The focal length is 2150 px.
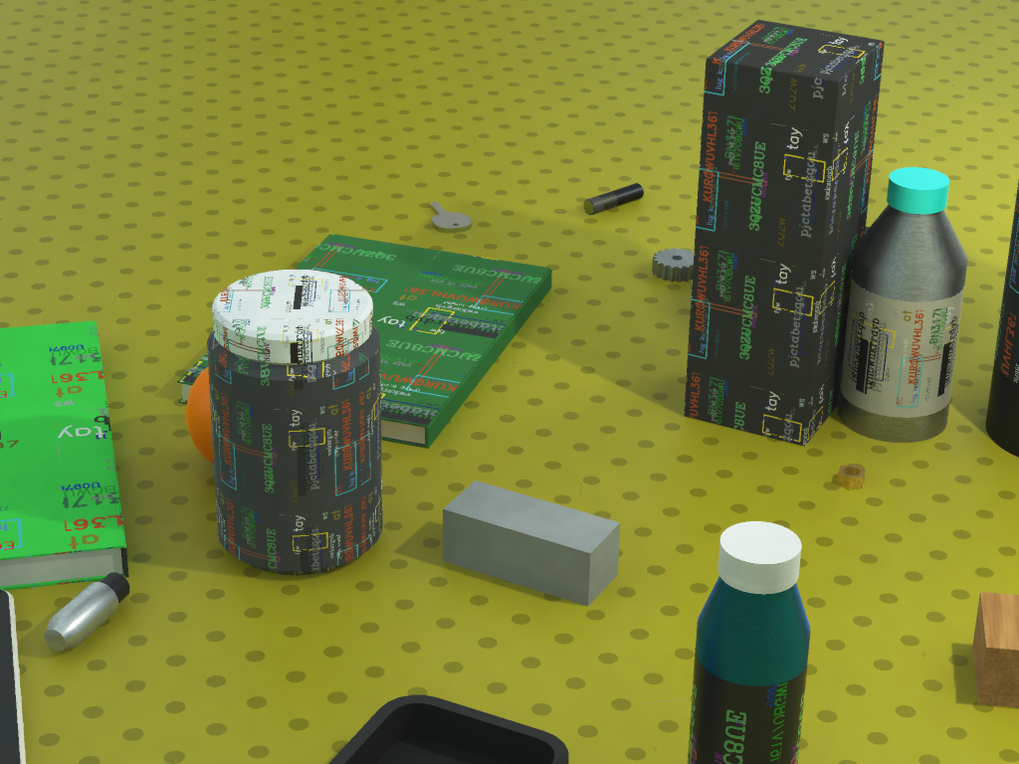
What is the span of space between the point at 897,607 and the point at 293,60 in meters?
0.811

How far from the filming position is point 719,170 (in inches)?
42.03

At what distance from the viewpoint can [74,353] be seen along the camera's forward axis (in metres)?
1.153

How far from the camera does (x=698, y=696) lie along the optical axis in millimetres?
819

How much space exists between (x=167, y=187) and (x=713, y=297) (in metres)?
0.455

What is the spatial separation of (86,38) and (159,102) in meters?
0.160

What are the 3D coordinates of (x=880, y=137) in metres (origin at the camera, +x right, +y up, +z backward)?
(0.259, 0.171, -1.505)

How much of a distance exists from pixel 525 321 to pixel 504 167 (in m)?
0.236

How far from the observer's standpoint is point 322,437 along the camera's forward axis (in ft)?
3.144

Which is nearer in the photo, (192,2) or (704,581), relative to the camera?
(704,581)

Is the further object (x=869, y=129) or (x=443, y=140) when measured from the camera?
(x=443, y=140)

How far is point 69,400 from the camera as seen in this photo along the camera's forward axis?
1.107 metres

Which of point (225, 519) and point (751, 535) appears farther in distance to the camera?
point (225, 519)

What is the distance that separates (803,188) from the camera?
105.0 cm

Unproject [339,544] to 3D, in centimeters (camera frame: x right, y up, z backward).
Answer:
(-7.8, -7.5, -98.8)

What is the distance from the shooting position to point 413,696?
879 millimetres

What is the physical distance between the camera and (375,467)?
99.3 centimetres
